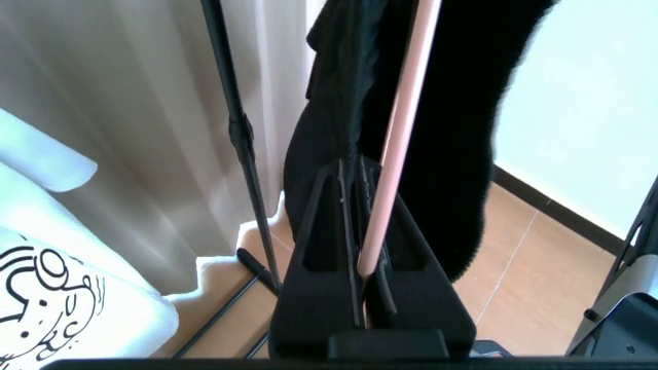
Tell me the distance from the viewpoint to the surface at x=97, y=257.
Approx. 56.7 centimetres
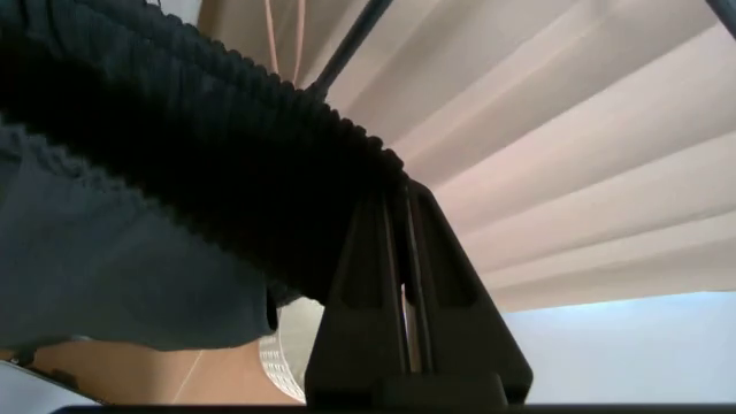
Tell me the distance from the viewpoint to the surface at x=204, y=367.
Approx. 107.1 centimetres
